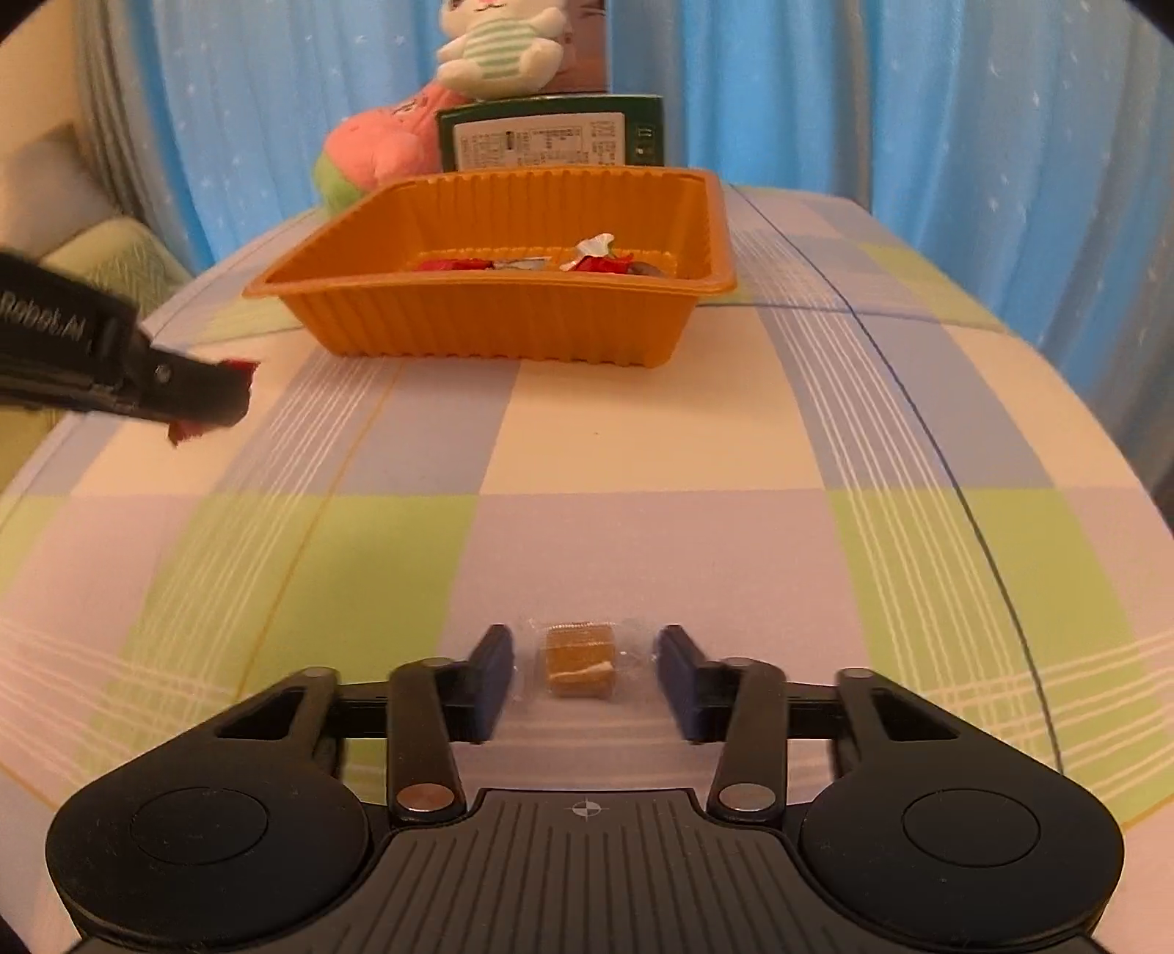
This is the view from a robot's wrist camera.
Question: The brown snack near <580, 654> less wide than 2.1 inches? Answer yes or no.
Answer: Yes

